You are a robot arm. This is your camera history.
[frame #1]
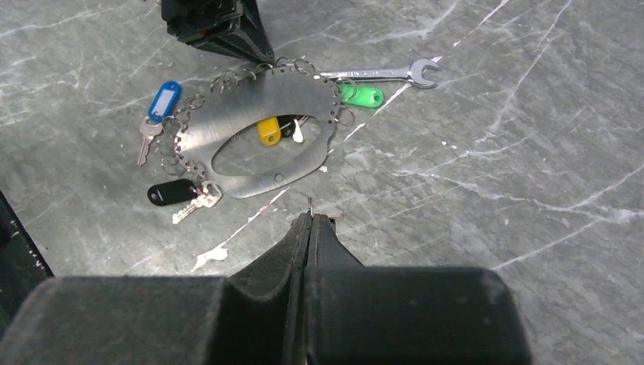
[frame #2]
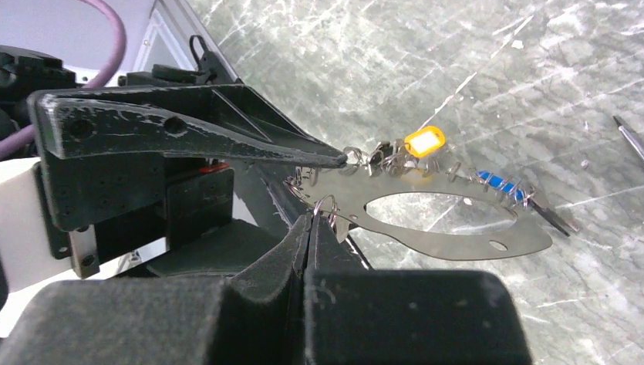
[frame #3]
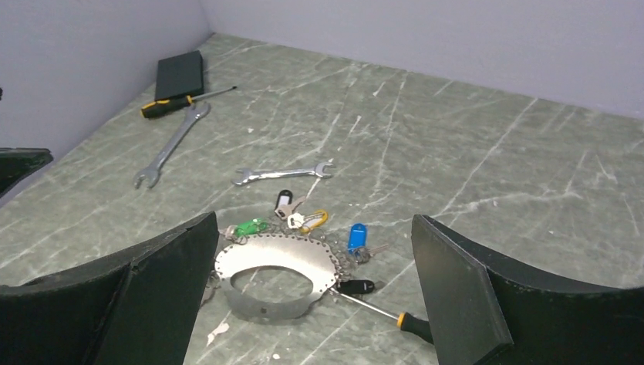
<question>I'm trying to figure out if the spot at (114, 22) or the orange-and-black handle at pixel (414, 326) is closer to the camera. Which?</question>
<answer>orange-and-black handle at pixel (414, 326)</answer>
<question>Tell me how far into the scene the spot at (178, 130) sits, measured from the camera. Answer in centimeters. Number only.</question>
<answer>66.2</answer>
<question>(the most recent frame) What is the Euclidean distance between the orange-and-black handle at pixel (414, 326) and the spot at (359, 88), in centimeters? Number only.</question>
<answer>46.0</answer>
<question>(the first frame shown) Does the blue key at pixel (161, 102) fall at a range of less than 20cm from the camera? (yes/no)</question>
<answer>No</answer>
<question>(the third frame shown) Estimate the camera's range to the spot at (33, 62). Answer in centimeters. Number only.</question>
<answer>60.1</answer>
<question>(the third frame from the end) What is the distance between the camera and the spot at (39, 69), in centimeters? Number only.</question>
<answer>37.2</answer>
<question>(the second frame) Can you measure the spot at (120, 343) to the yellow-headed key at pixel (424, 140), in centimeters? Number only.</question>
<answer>18.7</answer>
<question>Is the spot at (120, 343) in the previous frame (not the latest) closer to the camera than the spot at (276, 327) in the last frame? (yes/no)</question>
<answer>Yes</answer>
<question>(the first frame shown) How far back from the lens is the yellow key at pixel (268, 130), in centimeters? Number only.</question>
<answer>33.2</answer>
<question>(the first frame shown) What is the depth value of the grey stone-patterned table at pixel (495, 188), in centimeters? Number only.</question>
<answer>31.5</answer>
